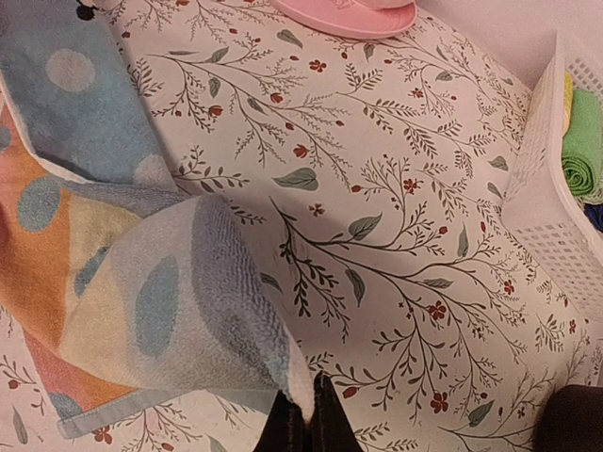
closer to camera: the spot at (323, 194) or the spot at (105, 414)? the spot at (105, 414)
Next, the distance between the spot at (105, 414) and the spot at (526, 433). 36.3 cm
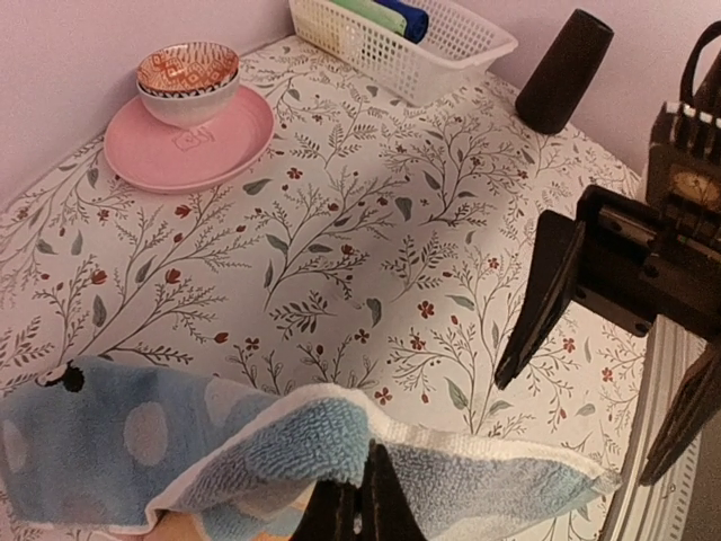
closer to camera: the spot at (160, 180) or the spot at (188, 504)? the spot at (188, 504)
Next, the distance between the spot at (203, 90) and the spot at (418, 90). 28.6 cm
